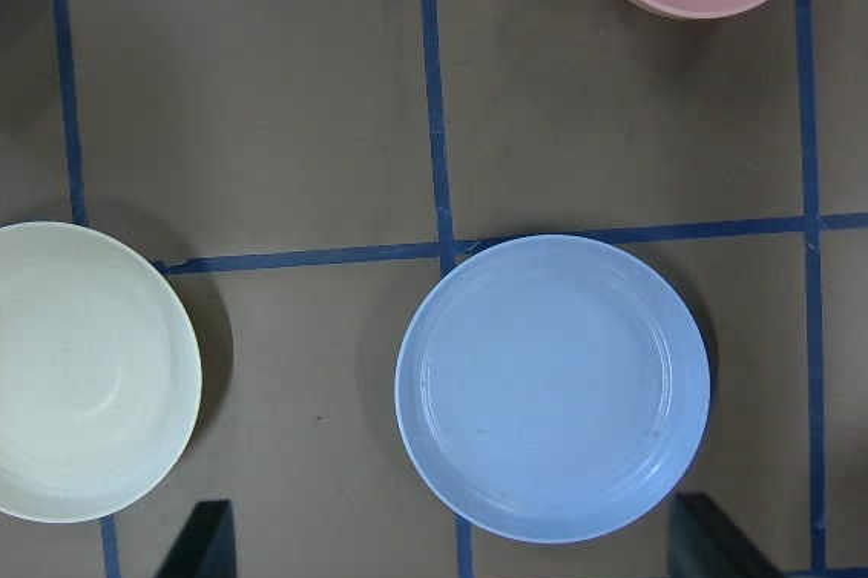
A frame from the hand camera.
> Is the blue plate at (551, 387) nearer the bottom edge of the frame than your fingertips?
No
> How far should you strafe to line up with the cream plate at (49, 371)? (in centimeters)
Left 24.7 cm
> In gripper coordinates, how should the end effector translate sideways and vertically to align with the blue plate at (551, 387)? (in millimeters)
Right 91 mm, then down 64 mm
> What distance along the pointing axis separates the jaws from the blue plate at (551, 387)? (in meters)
0.309 m
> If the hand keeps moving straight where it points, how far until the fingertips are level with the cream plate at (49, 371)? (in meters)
0.319 m
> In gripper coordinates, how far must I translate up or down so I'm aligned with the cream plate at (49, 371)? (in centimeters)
Down 5.7 cm
